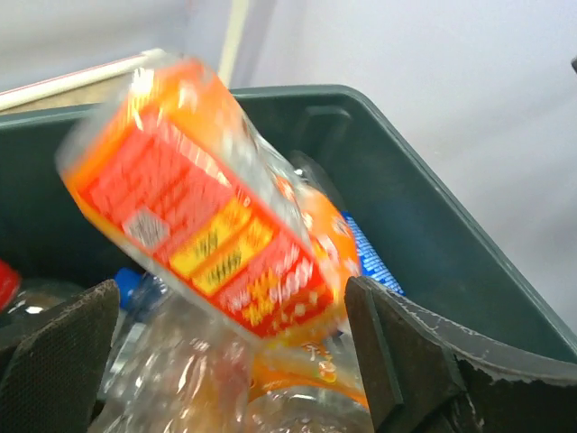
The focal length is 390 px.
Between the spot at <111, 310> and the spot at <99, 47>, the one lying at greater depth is the spot at <99, 47>.
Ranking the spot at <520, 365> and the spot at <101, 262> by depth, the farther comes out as the spot at <101, 262>.
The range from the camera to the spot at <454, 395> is 7.7 cm.
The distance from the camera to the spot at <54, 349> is 9.0 cm.
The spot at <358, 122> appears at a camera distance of 31.0 cm.
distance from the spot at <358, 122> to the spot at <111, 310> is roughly 23.8 cm
